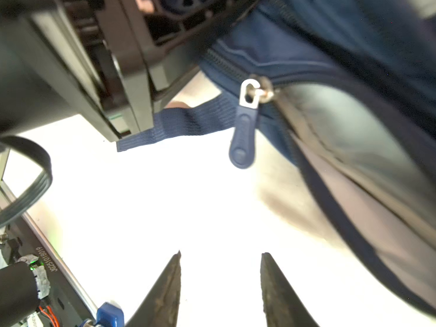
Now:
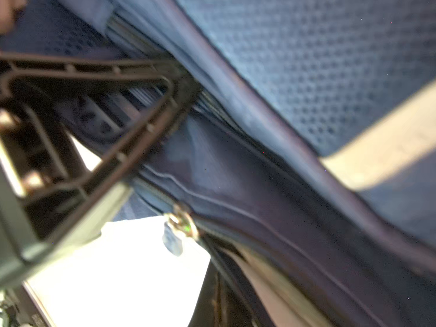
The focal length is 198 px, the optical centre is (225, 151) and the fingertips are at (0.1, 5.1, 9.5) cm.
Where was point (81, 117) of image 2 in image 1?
out of view
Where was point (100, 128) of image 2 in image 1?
[182, 1]
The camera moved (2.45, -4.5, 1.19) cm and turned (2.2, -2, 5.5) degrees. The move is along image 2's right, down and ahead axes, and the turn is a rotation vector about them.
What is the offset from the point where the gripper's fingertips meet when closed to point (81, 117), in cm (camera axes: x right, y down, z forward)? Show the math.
Same point in image 1: out of view, so can't triangulate
Estimated depth ≈ 7.5 cm
Right of the camera = (x − centre x) × depth ÷ focal length = (81 − 225) × 7.5 ÷ 198 = -5.5 cm
Down from the camera = (y − centre y) × depth ÷ focal length = (117 − 151) × 7.5 ÷ 198 = -1.3 cm
Offset = (right, down, depth) − fingertips = (-5.5, -1.3, 7.5) − (0.1, 5.1, 9.5) = (-5.6, -6.4, -2.0) cm
Would closing now pinch that exact spot? no
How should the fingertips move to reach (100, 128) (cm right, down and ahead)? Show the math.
Same point in image 1: (182, 1)
Lens distortion: small, but non-square pixels can throw off triangulation
Estimated depth ≈ 7.5 cm
Right of the camera = (x − centre x) × depth ÷ focal length = (100 − 225) × 7.5 ÷ 198 = -4.7 cm
Down from the camera = (y − centre y) × depth ÷ focal length = (128 − 151) × 7.5 ÷ 198 = -0.9 cm
Offset = (right, down, depth) − fingertips = (-4.7, -0.9, 7.5) − (0.1, 5.1, 9.5) = (-4.8, -6.0, -2.0) cm
Would closing now pinch that exact spot? no
